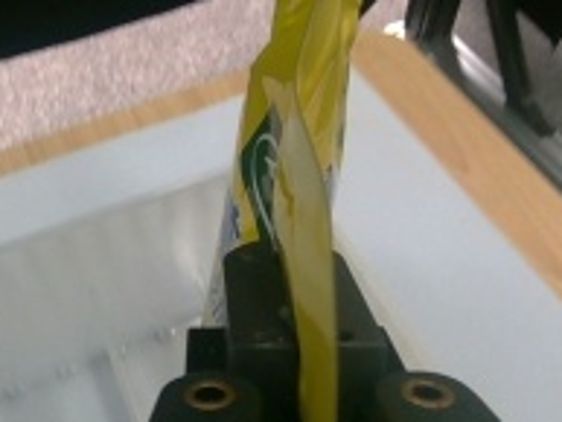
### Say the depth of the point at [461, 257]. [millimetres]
Approximately 346 mm.

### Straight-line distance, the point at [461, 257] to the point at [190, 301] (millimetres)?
Approximately 147 mm.

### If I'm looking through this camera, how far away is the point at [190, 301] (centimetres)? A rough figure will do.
Approximately 30 cm.

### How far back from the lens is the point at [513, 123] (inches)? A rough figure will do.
Approximately 52 in.

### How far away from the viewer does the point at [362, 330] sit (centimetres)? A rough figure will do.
Approximately 8 cm.

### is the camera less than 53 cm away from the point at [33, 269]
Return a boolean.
True

